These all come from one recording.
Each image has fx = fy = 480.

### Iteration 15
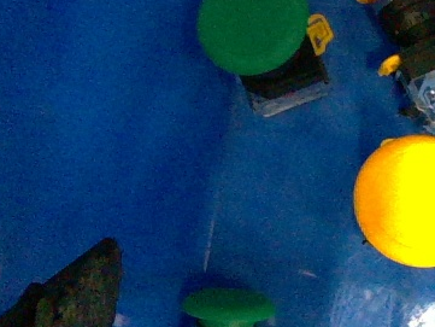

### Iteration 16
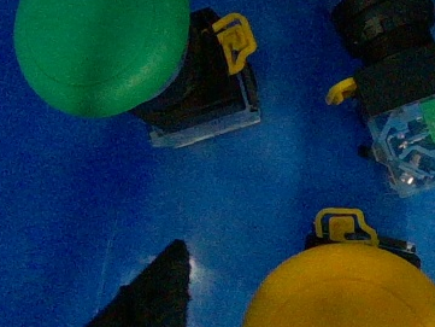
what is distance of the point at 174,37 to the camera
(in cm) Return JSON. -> {"answer_cm": 9.5}
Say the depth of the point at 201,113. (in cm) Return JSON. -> {"answer_cm": 13.4}
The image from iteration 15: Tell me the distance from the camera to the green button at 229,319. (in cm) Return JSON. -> {"answer_cm": 18.4}
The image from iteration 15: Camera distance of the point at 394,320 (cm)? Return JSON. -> {"answer_cm": 19.7}
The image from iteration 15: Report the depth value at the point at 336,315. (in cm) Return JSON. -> {"answer_cm": 20.4}
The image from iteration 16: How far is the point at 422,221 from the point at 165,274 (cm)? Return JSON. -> {"answer_cm": 9.2}
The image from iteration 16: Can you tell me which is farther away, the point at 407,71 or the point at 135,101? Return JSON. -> {"answer": "point at 407,71"}
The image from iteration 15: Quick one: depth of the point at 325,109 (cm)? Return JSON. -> {"answer_cm": 21.4}
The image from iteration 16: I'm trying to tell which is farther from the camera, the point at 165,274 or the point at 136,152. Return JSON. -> {"answer": "point at 136,152"}
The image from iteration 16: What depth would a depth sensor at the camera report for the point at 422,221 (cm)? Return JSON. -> {"answer_cm": 14.5}
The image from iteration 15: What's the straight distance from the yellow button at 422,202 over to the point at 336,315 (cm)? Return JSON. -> {"answer_cm": 8.9}
